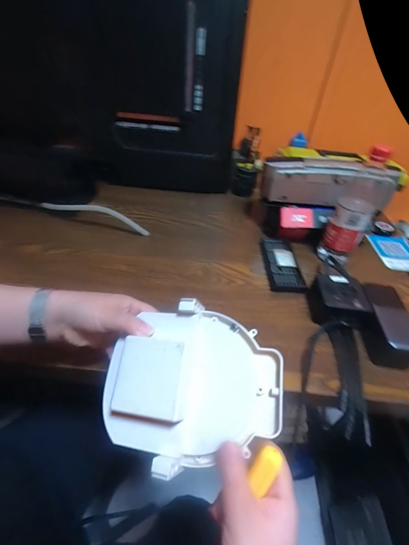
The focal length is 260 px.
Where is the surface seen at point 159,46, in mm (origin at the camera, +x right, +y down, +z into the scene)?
(-92, -462, 540)

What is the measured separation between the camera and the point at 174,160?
30.95 inches

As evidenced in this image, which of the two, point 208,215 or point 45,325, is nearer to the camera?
point 45,325

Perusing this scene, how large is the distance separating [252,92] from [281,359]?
27.24 inches

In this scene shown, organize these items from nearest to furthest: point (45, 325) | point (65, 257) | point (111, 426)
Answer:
point (111, 426) → point (45, 325) → point (65, 257)

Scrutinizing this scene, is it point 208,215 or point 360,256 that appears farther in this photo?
point 208,215

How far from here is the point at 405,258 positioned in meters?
0.590

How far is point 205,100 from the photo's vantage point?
2.235 ft

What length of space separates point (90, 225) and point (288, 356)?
520 millimetres

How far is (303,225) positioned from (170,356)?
44.2cm

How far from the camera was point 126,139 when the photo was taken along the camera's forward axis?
2.454 ft

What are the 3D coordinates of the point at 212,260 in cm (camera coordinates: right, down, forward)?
(1.6, -2.4, 55.0)

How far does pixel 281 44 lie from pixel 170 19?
274 mm

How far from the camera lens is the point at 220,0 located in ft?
1.730

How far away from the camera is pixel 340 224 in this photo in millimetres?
493

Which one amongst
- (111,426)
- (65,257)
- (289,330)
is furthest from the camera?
(65,257)

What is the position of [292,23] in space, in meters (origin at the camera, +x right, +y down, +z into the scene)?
(0.196, -0.554, 0.589)

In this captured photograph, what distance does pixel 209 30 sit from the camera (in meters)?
0.562

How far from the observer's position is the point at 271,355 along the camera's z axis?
263 millimetres

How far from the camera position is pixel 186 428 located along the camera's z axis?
236mm

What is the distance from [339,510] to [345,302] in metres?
0.664

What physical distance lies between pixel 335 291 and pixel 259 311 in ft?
0.418

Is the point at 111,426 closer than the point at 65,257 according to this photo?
Yes
